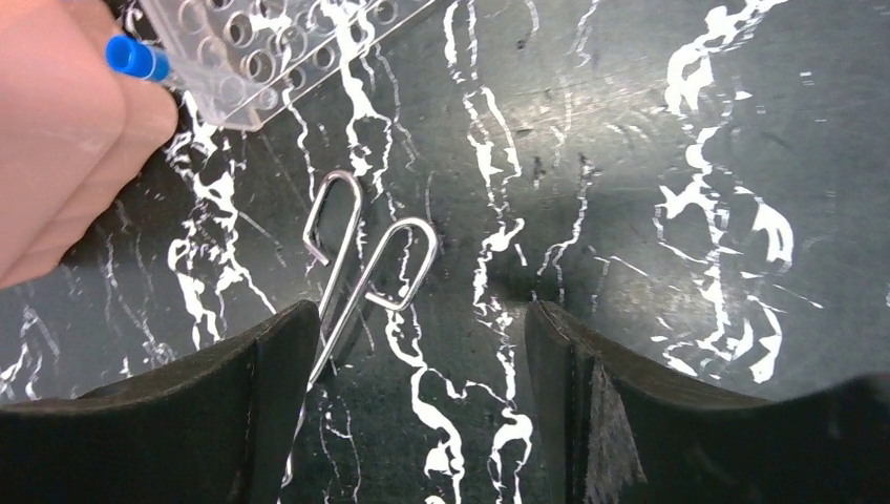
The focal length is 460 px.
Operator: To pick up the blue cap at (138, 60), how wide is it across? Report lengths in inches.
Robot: 0.5 in
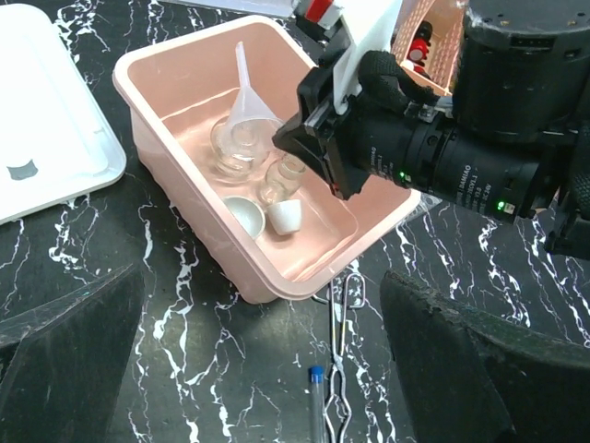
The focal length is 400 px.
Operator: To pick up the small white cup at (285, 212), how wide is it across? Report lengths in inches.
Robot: 1.6 in
